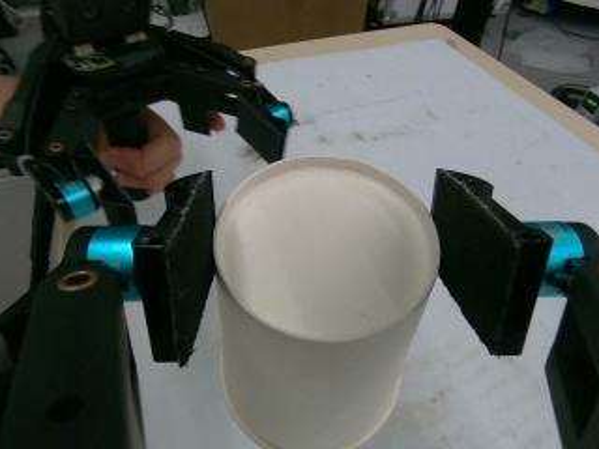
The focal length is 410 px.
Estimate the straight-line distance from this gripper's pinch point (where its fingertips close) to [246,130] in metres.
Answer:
0.117

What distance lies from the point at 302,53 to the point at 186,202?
53.9cm

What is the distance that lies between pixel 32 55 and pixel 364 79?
39.0 cm

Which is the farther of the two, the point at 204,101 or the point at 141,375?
the point at 141,375

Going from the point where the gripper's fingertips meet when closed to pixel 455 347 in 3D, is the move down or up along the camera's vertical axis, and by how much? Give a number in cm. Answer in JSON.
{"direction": "down", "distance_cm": 7.5}

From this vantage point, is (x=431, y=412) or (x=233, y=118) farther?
(x=233, y=118)

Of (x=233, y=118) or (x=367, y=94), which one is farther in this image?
(x=367, y=94)

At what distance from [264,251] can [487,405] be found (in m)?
0.219

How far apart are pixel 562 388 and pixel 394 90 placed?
1.523ft

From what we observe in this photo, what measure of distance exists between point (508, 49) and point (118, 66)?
7.775 ft

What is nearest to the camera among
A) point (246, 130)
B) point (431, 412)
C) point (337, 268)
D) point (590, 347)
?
point (590, 347)

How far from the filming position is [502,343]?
0.083 m

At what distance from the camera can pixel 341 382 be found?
97 millimetres

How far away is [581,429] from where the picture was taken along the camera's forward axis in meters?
0.066

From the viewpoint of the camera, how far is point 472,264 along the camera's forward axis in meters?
0.089

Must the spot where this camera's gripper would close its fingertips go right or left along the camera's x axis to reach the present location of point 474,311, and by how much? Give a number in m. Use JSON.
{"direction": "right", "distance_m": 0.032}

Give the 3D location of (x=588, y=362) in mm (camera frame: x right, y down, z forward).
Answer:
(47, 22, 67)

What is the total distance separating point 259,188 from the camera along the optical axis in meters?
0.105

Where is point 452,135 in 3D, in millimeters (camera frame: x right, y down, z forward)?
(162, -94, 434)

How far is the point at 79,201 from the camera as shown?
156mm

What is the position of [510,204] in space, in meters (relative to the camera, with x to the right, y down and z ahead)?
(0.187, -0.018, 0.365)

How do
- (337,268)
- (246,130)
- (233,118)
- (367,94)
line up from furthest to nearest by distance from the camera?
1. (367,94)
2. (233,118)
3. (246,130)
4. (337,268)

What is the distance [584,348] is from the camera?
0.224 ft

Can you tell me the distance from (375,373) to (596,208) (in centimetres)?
36.3

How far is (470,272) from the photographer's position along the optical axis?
0.298 ft

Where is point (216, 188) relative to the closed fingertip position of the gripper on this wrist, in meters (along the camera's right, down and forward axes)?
(-0.082, -0.039, 0.253)

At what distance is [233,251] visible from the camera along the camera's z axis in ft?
0.312
